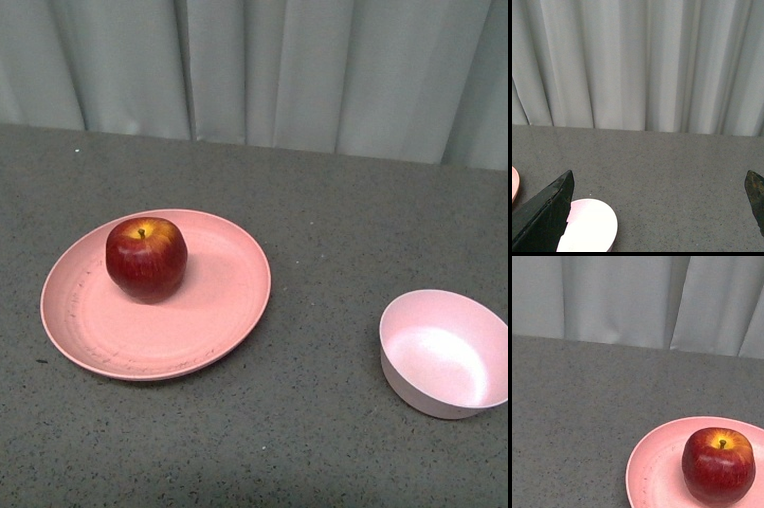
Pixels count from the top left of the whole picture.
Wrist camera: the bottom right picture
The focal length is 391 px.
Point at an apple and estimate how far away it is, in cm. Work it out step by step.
Pixel: (718, 465)
Endpoints: (719, 427), (719, 507)
Span in pixels = 507 - 427 = 80 px
True span: about 8.4 cm
Distance from the camera = focal length * true span / span in pixels = 391 * 8.4 / 80 = 41.1 cm
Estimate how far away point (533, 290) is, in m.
0.72
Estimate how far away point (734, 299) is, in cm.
68.8
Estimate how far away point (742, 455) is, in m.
0.39
